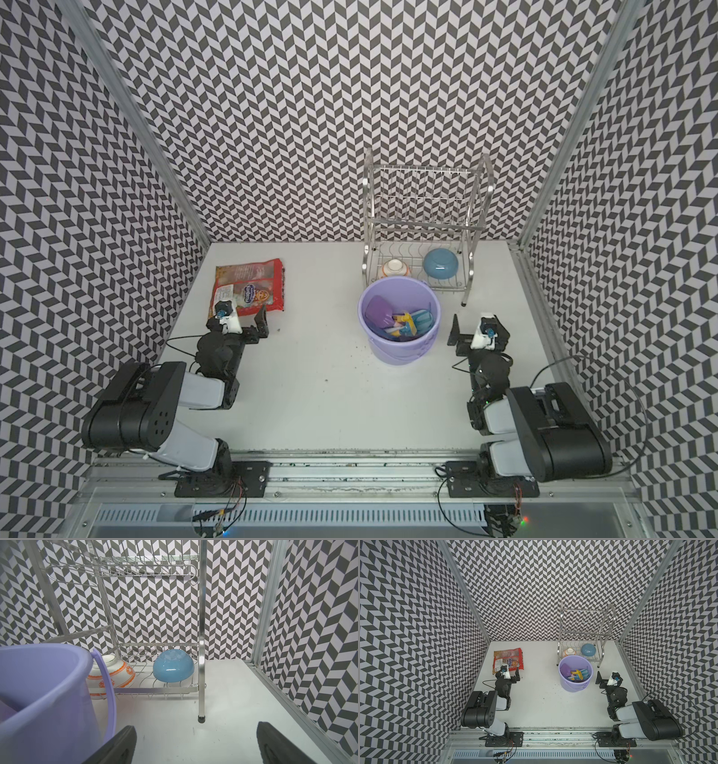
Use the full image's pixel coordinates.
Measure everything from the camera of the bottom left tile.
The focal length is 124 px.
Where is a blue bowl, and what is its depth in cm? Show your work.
Location: (173, 666)
Edge pixels: (153, 665), (193, 665)
Span in the image = 193 - 153 = 40 px
Real span ~ 10.4 cm
Distance from the camera = focal length * real span / span in the image = 124 * 10.4 / 40 = 32.2 cm
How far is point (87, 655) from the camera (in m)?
0.123
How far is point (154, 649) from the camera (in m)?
0.523
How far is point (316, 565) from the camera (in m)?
0.309
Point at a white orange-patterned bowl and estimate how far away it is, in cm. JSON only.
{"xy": [114, 673], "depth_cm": 26.5}
